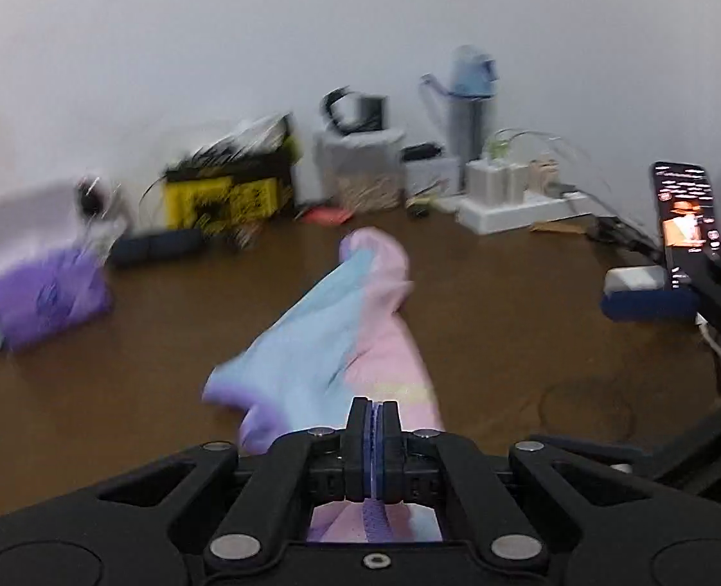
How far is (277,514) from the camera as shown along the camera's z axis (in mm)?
68

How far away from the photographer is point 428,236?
625mm

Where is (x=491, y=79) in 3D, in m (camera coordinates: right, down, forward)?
(0.210, -0.347, 0.705)

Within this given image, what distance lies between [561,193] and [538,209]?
2.39 inches

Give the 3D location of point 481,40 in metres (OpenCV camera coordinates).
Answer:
(0.208, -0.440, 0.733)

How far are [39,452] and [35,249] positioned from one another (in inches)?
10.21

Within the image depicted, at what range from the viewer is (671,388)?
0.323 meters

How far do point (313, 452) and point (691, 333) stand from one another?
0.434 m

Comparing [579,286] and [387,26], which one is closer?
[579,286]

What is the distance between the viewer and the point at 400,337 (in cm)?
40.9

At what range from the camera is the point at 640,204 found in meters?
0.987

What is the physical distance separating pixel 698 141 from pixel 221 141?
3.696 ft

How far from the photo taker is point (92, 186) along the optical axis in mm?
601

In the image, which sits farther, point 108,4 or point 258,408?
point 108,4

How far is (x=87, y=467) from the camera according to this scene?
290 millimetres

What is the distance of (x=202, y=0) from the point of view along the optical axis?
0.589 metres

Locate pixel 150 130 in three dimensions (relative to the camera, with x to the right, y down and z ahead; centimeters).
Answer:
(-32.2, -24.8, 65.5)

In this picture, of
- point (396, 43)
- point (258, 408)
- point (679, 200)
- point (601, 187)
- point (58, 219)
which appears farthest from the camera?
point (601, 187)

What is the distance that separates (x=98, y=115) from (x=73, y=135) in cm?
5.2

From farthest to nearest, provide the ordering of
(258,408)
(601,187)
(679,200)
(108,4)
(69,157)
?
(601,187) → (69,157) → (108,4) → (679,200) → (258,408)

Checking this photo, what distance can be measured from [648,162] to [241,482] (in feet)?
3.793

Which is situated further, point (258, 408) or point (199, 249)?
point (199, 249)

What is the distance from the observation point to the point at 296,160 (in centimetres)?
68.2
